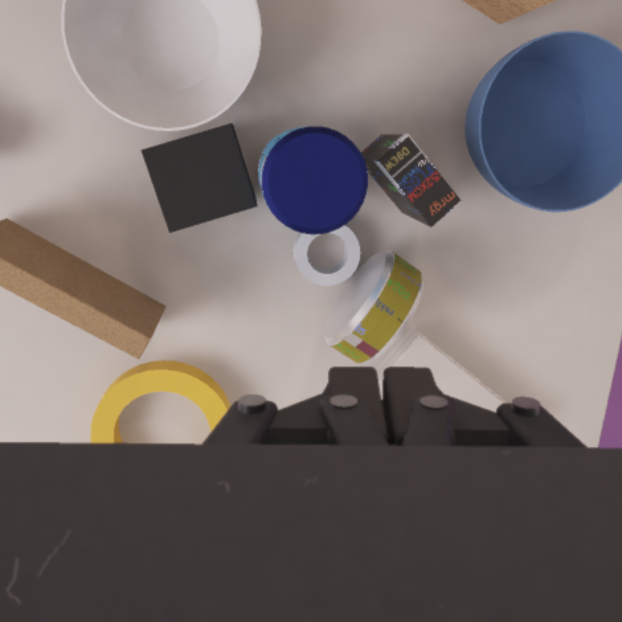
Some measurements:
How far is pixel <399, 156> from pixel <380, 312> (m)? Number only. 0.108
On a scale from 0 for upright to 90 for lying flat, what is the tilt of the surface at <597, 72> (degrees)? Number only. 11
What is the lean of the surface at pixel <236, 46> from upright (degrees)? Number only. 33
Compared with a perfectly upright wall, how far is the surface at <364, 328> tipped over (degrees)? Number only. 73
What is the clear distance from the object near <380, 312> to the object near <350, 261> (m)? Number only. 0.005
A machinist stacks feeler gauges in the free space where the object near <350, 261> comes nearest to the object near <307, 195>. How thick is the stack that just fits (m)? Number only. 0.006
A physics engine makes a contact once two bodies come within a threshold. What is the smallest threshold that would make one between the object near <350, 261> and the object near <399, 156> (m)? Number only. 0.040
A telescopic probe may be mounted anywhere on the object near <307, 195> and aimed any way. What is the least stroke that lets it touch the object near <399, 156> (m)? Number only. 0.011
